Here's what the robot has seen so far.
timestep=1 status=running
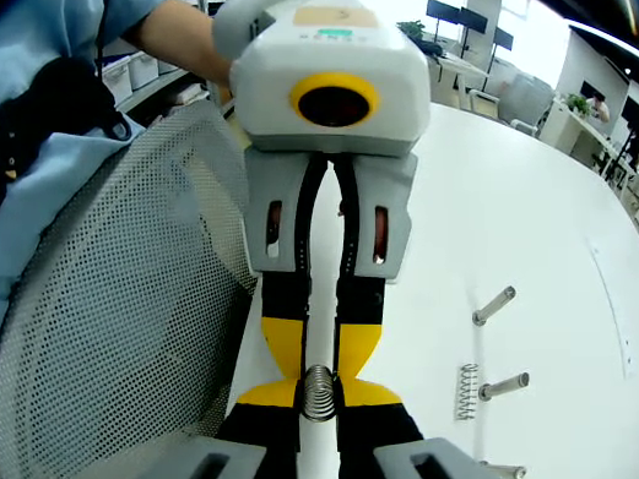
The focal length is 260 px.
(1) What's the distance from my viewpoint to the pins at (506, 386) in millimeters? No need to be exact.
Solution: ~144 mm
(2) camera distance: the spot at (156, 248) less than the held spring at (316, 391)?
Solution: no
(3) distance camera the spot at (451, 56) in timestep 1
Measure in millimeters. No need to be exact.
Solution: ~1714 mm
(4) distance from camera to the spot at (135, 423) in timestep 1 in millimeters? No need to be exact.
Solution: ~123 mm
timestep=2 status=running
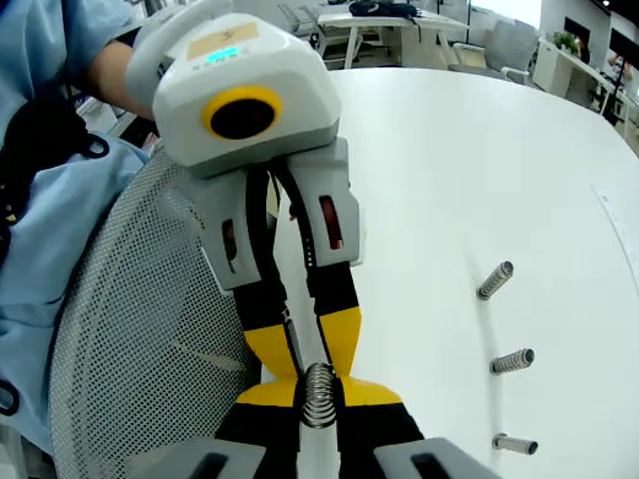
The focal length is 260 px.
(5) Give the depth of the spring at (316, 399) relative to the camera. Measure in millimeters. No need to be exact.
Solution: ~96 mm
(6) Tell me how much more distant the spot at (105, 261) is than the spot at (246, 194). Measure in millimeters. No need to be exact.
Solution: ~35 mm
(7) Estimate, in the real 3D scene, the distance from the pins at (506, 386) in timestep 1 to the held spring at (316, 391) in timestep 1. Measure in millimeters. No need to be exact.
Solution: ~171 mm
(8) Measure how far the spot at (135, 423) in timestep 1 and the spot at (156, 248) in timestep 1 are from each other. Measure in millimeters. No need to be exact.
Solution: ~153 mm
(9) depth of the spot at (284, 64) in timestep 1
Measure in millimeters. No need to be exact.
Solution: ~62 mm
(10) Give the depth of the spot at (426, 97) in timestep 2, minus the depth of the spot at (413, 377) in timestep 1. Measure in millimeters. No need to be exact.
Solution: 270 mm
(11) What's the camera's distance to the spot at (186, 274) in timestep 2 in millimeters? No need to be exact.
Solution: ~239 mm
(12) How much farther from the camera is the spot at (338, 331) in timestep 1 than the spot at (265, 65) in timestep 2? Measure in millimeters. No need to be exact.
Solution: 54 mm
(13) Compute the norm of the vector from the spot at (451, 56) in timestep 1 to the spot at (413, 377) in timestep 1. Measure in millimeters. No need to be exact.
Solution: ~2637 mm
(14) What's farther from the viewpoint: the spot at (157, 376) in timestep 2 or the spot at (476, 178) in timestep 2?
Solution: the spot at (476, 178) in timestep 2
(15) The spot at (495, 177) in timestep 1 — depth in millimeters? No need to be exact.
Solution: ~394 mm
